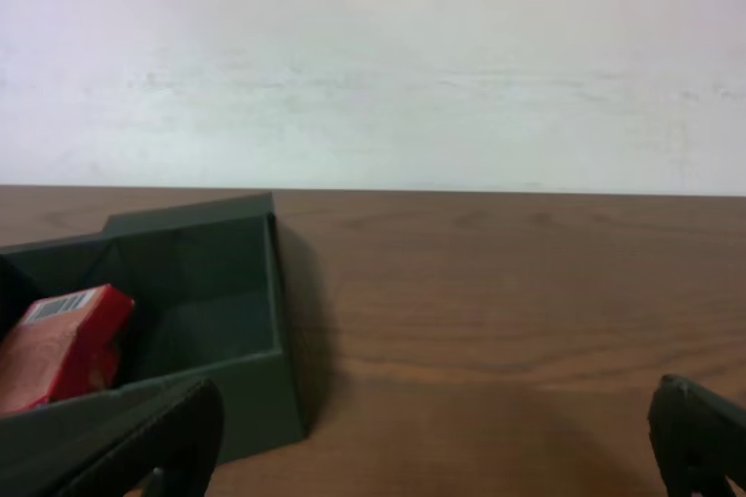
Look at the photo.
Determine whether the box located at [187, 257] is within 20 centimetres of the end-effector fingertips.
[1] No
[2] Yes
1
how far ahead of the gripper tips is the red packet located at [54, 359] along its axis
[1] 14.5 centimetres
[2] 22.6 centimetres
1
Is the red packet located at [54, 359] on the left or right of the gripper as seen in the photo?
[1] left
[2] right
1
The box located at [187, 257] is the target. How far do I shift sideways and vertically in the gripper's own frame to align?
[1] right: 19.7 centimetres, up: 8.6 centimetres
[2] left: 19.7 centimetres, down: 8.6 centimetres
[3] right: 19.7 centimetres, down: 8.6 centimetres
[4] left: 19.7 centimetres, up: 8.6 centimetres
2
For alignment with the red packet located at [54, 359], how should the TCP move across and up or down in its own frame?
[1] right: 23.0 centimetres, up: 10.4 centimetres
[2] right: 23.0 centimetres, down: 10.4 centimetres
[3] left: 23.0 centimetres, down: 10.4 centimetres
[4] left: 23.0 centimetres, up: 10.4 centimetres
3
